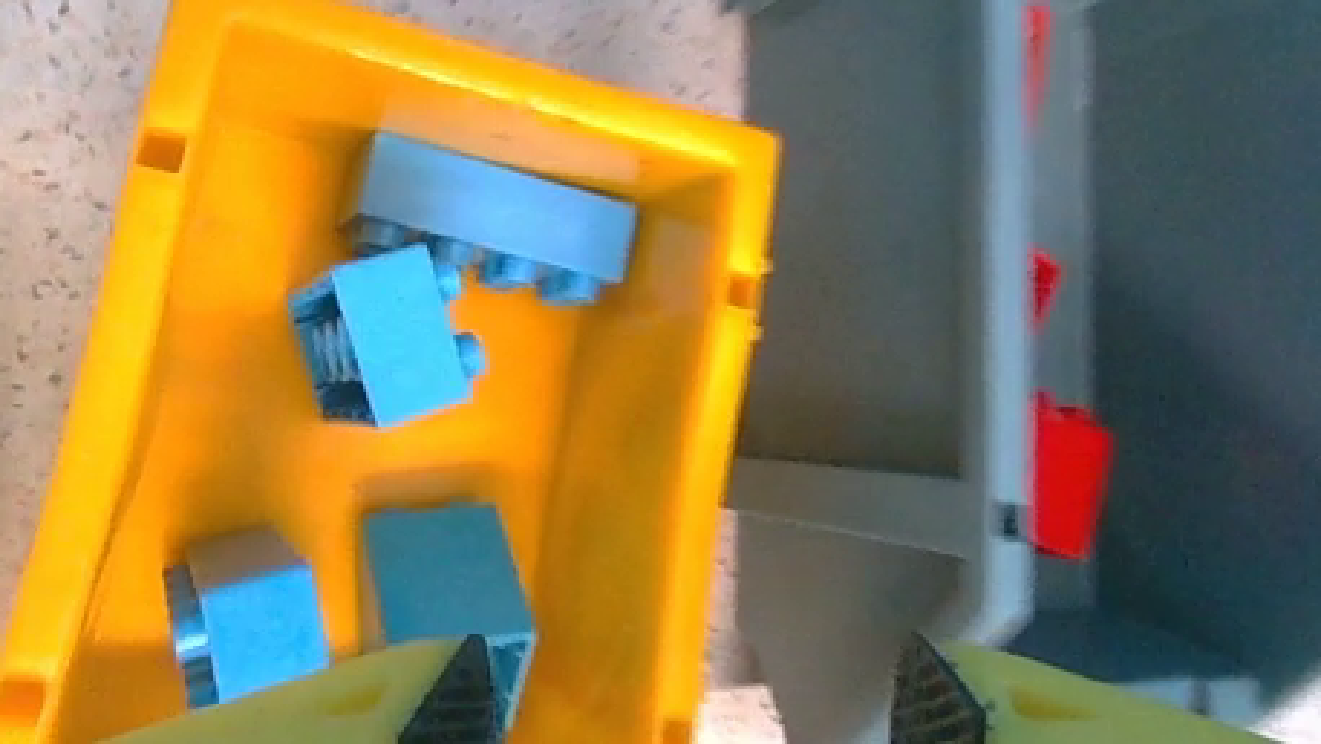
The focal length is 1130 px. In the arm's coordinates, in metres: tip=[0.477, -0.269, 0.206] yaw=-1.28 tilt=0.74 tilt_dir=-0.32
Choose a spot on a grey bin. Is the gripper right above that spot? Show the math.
Grey bin: pixel (869, 289)
Going straight down, the gripper lands at: (320, 517)
Error right in the picture ≈ 0.107 m
Error up in the picture ≈ 0.051 m
Picture right, in the arm's axes = (cos(yaw), sin(yaw)) = (cos(-1.28), sin(-1.28)) = (0.287, -0.958)
Picture up, in the arm's axes = (-sin(yaw), cos(yaw)) = (0.958, 0.287)
Move = error right × picture right + error up × picture up = 0.107 × (0.287, -0.958) + 0.051 × (0.958, 0.287) = (0.080, -0.088) m
Goal = tip + move = (0.477, -0.269) + (0.080, -0.088) = (0.557, -0.357) m
Distance to move = √(0.080² + (-0.088)²) = 0.119 m
Lined up (within 0.02 m)? 0.119 ≥ 0.02, so no
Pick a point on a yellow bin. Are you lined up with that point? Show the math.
Yellow bin: pixel (656, 462)
Going straight down, the gripper lands at: (320, 517)
Error right in the picture ≈ 0.058 m
Error up in the picture ≈ 0.014 m
Picture right, in the arm's axes = (cos(yaw), sin(yaw)) = (cos(-1.28), sin(-1.28)) = (0.287, -0.958)
Picture up, in the arm's axes = (-sin(yaw), cos(yaw)) = (0.958, 0.287)
Move = error right × picture right + error up × picture up = 0.058 × (0.287, -0.958) + 0.014 × (0.958, 0.287) = (0.030, -0.052) m
Goal = tip + move = (0.477, -0.269) + (0.030, -0.052) = (0.507, -0.321) m
Distance to move = √(0.030² + (-0.052)²) = 0.060 m
Lined up (within 0.02 m)? 0.060 ≥ 0.02, so no
